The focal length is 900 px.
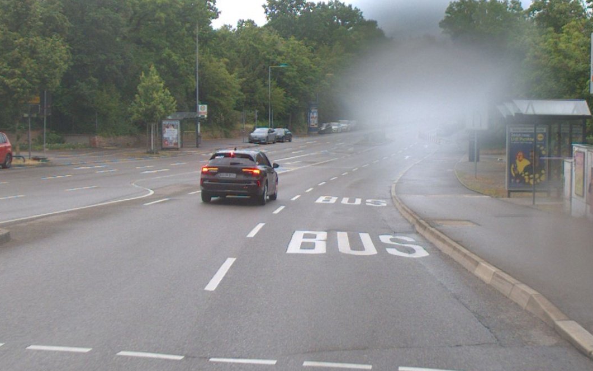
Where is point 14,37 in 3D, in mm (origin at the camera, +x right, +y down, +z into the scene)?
(-13039, -6516, 42183)

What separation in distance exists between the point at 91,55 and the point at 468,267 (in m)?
62.5

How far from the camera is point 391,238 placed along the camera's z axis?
52.6ft

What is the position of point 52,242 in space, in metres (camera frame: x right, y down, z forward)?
(-3.63, 0.81, 13.71)

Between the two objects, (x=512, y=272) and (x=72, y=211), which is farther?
(x=72, y=211)

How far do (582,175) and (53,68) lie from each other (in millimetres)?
30624

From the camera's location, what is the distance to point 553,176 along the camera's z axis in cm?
2895

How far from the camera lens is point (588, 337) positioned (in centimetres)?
718

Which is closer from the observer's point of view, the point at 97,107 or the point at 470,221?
the point at 470,221

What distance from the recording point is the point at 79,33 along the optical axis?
69.8 metres

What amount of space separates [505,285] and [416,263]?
2.44 m

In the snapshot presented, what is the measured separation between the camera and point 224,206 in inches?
889

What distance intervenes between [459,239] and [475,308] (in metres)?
5.37

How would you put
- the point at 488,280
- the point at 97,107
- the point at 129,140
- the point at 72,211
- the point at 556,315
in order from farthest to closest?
the point at 129,140 > the point at 97,107 > the point at 72,211 > the point at 488,280 > the point at 556,315

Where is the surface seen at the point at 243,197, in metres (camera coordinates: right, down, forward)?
(-1.37, 0.30, 23.43)

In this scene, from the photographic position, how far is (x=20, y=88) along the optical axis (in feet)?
137

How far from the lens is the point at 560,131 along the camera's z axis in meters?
27.4

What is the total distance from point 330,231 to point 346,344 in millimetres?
10151

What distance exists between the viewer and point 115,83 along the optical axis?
71902 mm

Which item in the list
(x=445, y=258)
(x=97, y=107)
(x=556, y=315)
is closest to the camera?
(x=556, y=315)

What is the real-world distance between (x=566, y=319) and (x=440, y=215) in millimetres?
12094

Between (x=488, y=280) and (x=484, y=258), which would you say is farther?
(x=484, y=258)

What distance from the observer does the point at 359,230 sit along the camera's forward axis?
17.6m
